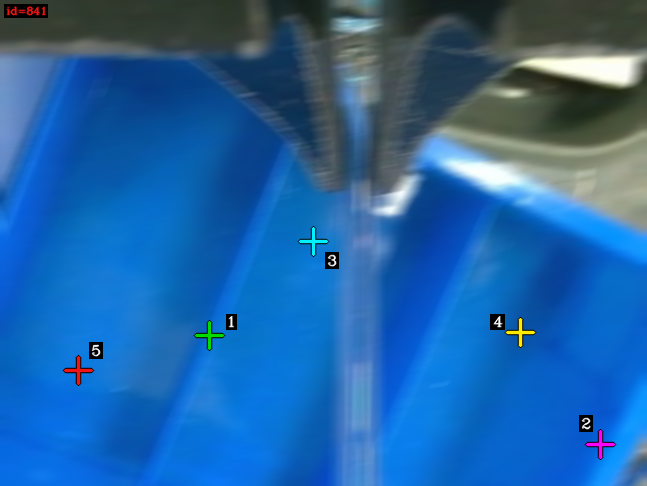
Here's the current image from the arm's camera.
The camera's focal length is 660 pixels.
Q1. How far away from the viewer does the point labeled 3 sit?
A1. 31.0 cm

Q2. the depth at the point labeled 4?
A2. 32.8 cm

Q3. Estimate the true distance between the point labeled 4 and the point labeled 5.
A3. 21.4 cm

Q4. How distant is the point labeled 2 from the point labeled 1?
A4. 16.4 cm

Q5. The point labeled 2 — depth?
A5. 25.9 cm

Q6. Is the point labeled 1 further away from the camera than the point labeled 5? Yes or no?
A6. no

